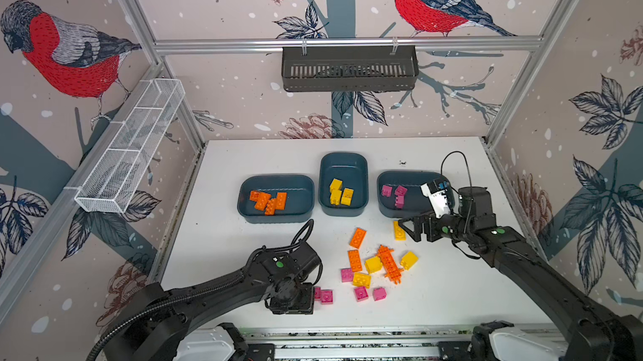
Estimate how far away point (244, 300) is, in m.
0.544
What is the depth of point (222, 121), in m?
1.224
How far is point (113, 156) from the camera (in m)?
0.755
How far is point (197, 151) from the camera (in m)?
1.280
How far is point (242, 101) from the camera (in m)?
1.157
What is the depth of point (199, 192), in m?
1.102
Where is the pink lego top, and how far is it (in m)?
(401, 191), 1.064 m
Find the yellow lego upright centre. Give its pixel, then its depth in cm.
(348, 194), 105.8 cm
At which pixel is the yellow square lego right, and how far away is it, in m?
(408, 260), 0.899 m
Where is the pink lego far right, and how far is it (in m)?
(380, 293), 0.839 m
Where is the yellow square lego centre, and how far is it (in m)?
(372, 265), 0.893 m
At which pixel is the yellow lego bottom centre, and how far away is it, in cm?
(359, 280), 87.1 cm
